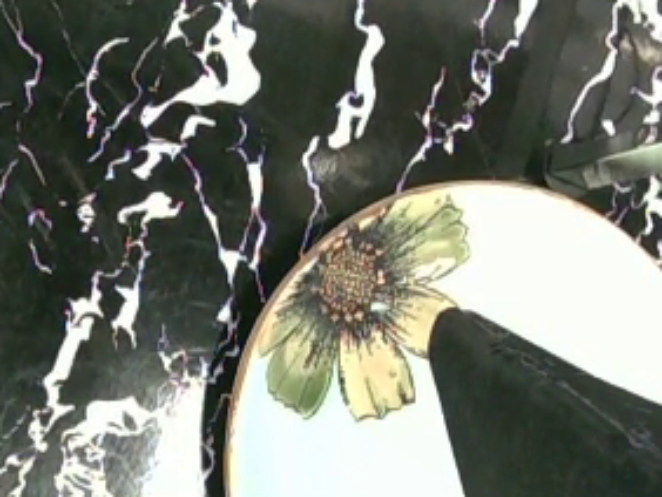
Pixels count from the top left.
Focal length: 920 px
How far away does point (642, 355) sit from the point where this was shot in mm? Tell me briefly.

369 mm or so.

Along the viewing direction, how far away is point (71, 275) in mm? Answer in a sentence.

Point (71, 275) sits about 323 mm away.

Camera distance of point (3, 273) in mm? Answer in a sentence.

The depth is 315 mm.

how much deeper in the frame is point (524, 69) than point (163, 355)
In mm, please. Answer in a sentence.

Depth difference is 58 mm.

